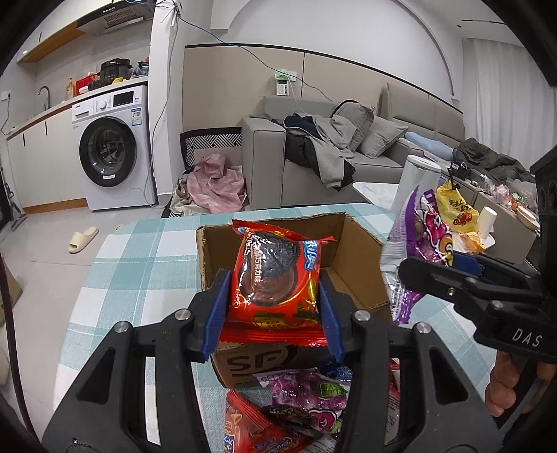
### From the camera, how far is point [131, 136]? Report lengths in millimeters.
1313 millimeters

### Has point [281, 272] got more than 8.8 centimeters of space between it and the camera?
yes

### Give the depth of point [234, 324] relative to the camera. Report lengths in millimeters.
106 millimeters

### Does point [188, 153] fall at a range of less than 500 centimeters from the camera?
yes

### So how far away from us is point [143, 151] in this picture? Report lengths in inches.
56.9 inches

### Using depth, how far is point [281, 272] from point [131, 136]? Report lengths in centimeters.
175.7 centimeters

